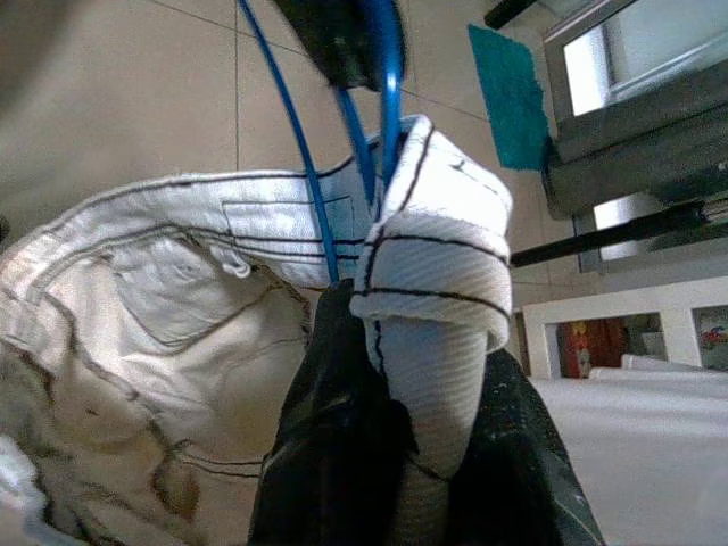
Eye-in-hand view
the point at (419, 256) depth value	2.2 inches.
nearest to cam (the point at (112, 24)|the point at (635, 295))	The point at (112, 24).
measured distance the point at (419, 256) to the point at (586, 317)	48.8 inches.
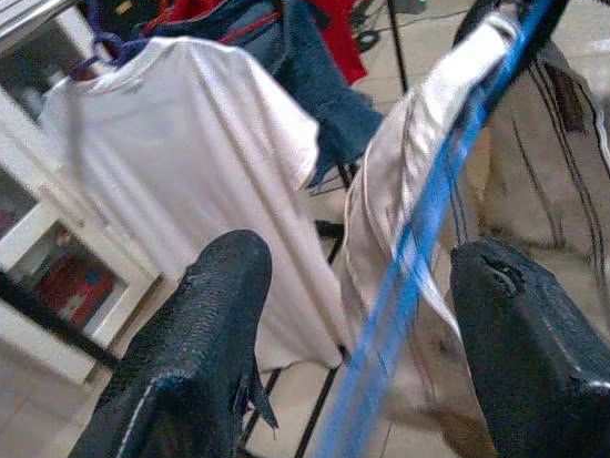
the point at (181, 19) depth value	30.4 inches.
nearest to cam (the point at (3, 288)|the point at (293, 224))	The point at (3, 288).
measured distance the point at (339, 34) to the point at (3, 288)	28.8 inches.
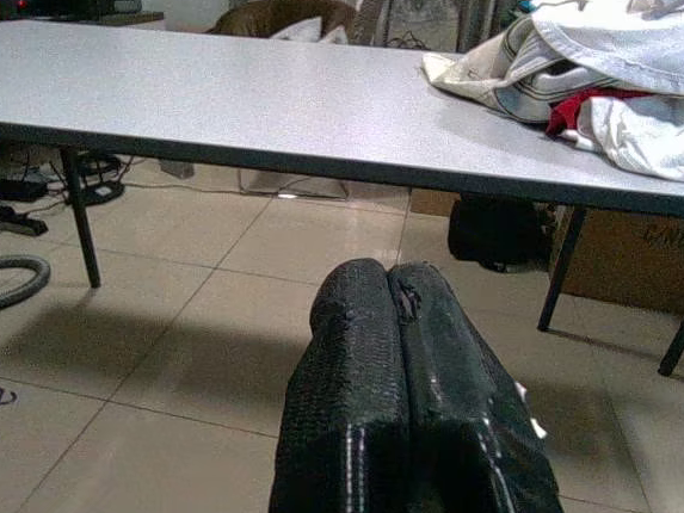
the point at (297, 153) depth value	17.0 inches.
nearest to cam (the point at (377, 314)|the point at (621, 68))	The point at (377, 314).
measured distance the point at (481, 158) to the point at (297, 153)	6.5 inches.
